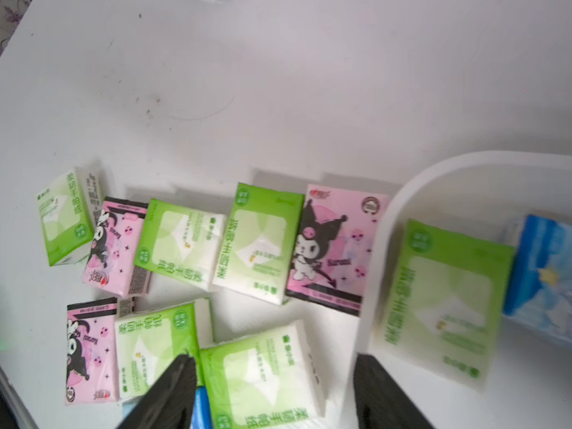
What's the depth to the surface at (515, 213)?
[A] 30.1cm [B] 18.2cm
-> [B]
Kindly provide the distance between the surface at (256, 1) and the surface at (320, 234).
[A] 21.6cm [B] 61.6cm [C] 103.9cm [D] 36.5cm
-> [A]
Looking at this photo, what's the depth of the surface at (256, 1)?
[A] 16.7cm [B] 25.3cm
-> [B]
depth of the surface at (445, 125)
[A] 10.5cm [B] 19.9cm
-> [B]
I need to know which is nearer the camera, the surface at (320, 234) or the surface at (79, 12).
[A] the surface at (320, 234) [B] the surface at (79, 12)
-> [A]
